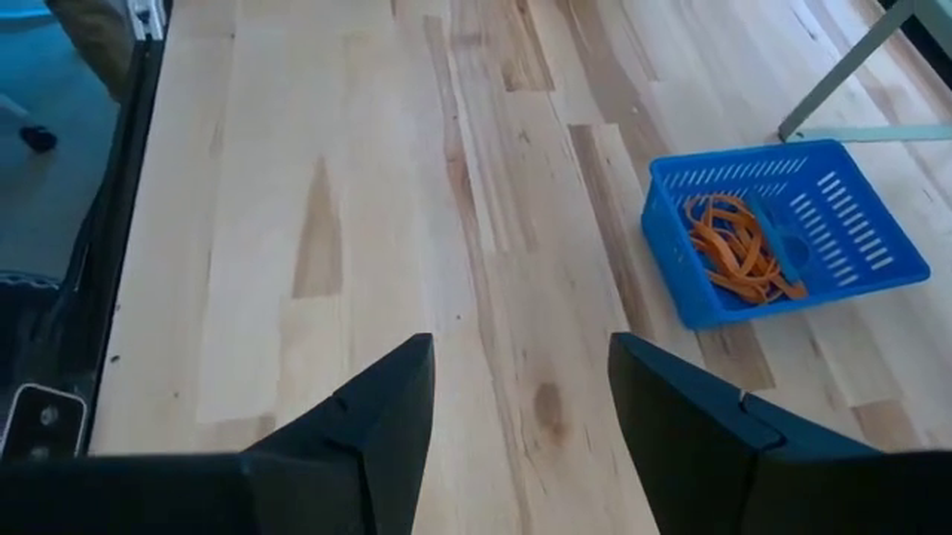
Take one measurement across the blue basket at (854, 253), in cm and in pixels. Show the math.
Actual span ≈ 15.3 cm
Opposite edges: (651, 249), (881, 202)
Span in the image = √((881 - 651)² + (249 - 202)²) = 235 px
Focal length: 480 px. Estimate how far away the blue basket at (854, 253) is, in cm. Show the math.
Distance = focal length · actual span / span in the image = 480 · 15.3 / 235 = 31.3 cm
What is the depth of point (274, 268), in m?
0.31
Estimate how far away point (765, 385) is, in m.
0.31
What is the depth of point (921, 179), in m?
0.41
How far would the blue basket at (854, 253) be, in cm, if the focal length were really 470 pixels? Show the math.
Distance = focal length · actual span / span in the image = 470 · 15.3 / 235 = 30.6 cm
